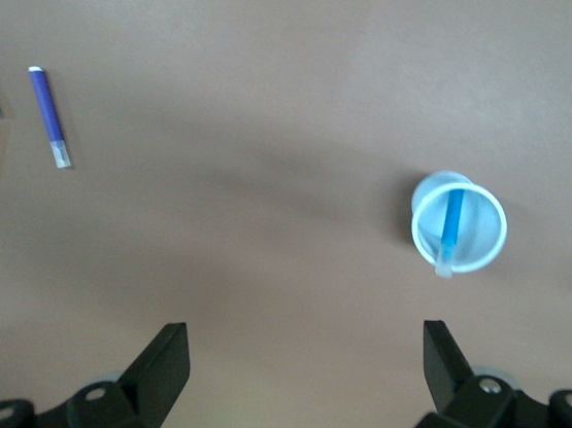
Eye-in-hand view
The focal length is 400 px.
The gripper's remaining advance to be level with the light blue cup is 275 mm.
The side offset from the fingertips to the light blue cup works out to 179 mm to the right.
